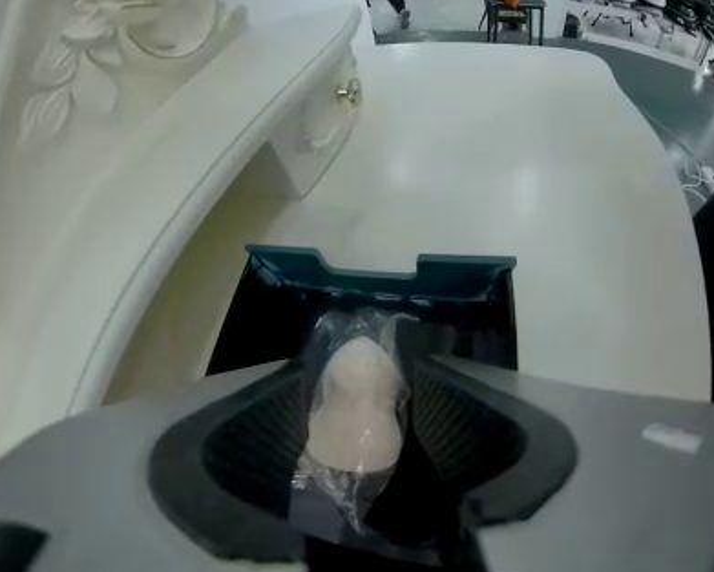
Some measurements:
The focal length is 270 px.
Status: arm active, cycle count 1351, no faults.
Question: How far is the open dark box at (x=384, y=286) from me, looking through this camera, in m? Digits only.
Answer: 0.148

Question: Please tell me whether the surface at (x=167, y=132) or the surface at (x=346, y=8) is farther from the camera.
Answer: surface at (x=346, y=8)

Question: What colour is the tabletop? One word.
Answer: White

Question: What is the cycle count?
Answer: 1351 cycles

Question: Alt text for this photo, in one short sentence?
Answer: A gripper holds a pale object in clear plastic above an open dark box on a white table.

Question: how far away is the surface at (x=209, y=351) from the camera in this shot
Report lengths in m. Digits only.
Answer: 0.185

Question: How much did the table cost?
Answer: Can't tell from a photo.

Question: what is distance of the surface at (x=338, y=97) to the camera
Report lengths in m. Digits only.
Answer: 0.201

